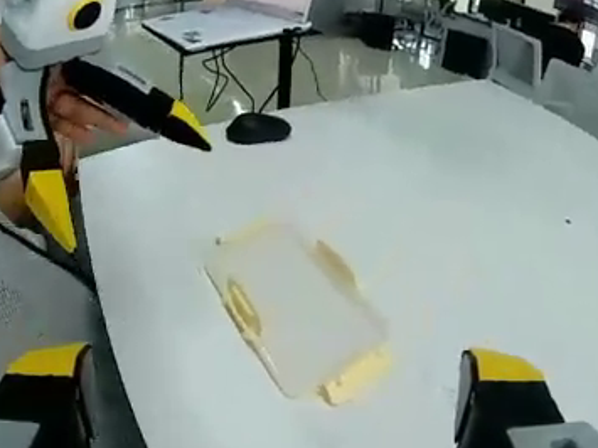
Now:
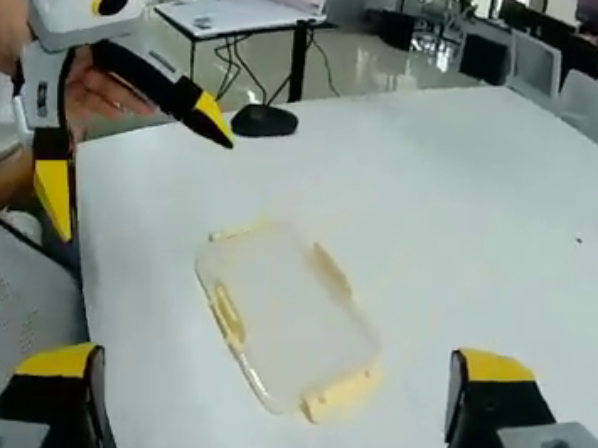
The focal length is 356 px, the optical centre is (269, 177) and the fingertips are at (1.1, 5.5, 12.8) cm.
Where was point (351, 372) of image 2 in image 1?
[362, 353]
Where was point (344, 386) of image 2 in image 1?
[357, 368]
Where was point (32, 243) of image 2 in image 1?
[49, 256]
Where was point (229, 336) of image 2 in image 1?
[246, 330]
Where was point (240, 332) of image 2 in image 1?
[256, 326]
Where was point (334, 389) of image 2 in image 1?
[349, 372]
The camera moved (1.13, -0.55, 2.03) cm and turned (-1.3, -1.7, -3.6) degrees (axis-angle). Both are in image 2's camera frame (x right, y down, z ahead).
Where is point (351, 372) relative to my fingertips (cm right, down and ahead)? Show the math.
Same point in image 1: (362, 353)
Lens distortion: too large to triangulate
Depth by eye ≈ 23.9 cm
Right of the camera ≈ 6.3 cm
Down from the camera ≈ 15.0 cm
From the fingertips = (right, down, depth) - fingertips = (6.3, 15.0, 23.9) - (1.1, 5.5, 12.8) = (5.2, 9.5, 11.1) cm
Between the fingers? no
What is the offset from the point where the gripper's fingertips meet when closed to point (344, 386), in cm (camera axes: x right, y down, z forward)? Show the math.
Same point in image 1: (357, 368)
Lens distortion: too large to triangulate
Depth by eye ≈ 21.8 cm
Right of the camera ≈ 5.3 cm
Down from the camera ≈ 14.9 cm
From the fingertips = (right, down, depth) - fingertips = (5.3, 14.9, 21.8) - (1.1, 5.5, 12.8) = (4.2, 9.4, 9.0) cm
Between the fingers? no
